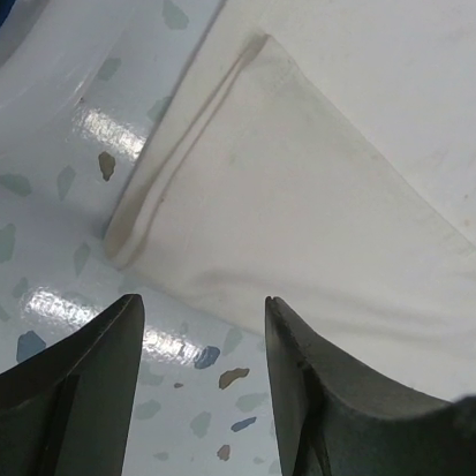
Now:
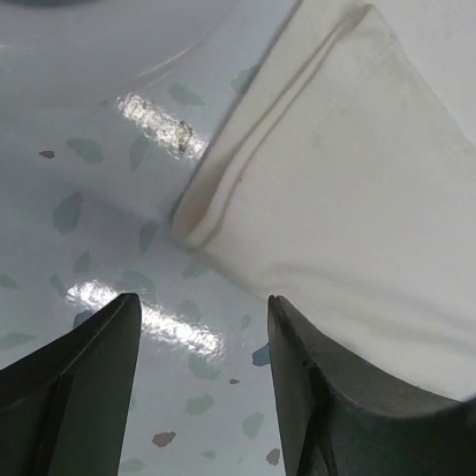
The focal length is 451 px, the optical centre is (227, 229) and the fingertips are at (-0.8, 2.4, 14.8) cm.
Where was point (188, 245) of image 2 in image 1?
[117, 264]
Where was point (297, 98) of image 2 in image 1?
[210, 122]
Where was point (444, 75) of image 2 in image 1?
[345, 92]
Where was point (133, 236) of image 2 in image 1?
[67, 259]
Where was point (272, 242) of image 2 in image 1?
[198, 254]
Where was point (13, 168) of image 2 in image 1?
out of view
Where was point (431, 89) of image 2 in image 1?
[334, 105]
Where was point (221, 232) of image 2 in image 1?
[147, 250]
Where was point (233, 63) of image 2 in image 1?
[148, 96]
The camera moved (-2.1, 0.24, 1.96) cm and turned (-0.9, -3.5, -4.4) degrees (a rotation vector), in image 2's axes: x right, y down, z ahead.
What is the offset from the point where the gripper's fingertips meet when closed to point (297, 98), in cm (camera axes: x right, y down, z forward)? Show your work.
In image 1: (210, 122)
Lens distortion: small
Corrected for the turn = (210, 122) rotated by (0.9, 3.5, 4.4) degrees = (246, 115)
Shift in x = 246 - 297 = -51 px
Pixels from centre = 246 - 227 = 19 px
Depth = (focal length * move right - pixels from centre * move ahead) / shift = (451 * (-2.1) - 19 * 1.96) / (-51) = (-947.1 - 37.24) / (-51) = -984.34 / (-51) = 19.3 cm
Right of the camera = (x - centre x) * depth / focal length = (297 - 227) * 19.3 / 451 = 3.0 cm
Down from the camera = (y - centre y) * depth / focal length = (98 - 229) * 19.3 / 451 = -5.6 cm
From the fingertips = (right, down, depth) - fingertips = (3.0, -5.6, 19.3) - (-0.8, 2.4, 14.8) = (3.8, -8.0, 4.5) cm
If I closed now, would that point be between the fingertips? no
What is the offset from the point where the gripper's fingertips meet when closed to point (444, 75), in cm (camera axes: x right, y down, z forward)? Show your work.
In image 1: (345, 92)
Lens distortion: small
Corrected for the turn = (345, 92) rotated by (0.9, 3.5, 4.4) degrees = (386, 92)
Shift in x = 386 - 444 = -58 px
Pixels from centre = 386 - 227 = 159 px
Depth = (focal length * move right - pixels from centre * move ahead) / shift = (451 * (-2.1) - 159 * 1.96) / (-58) = (-947.1 - 311.64) / (-58) = -1258.74 / (-58) = 21.7 cm
Right of the camera = (x - centre x) * depth / focal length = (444 - 227) * 21.7 / 451 = 10.4 cm
Down from the camera = (y - centre y) * depth / focal length = (75 - 229) * 21.7 / 451 = -7.4 cm
From the fingertips = (right, down, depth) - fingertips = (10.4, -7.4, 21.7) - (-0.8, 2.4, 14.8) = (11.2, -9.8, 6.9) cm
If I closed now, would that point be between the fingertips? no
